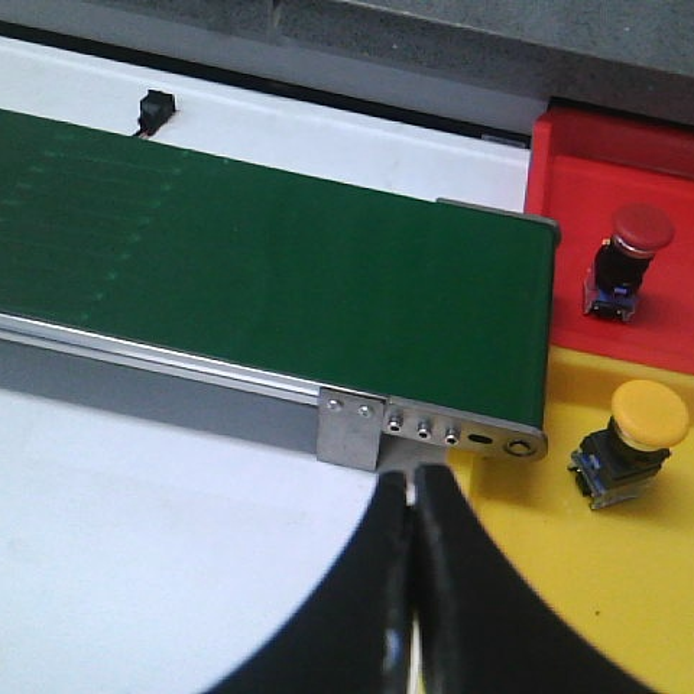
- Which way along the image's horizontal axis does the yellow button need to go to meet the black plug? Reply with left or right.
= left
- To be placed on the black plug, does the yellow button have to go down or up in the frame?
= up
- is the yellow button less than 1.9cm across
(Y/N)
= N.
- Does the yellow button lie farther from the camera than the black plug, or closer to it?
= closer
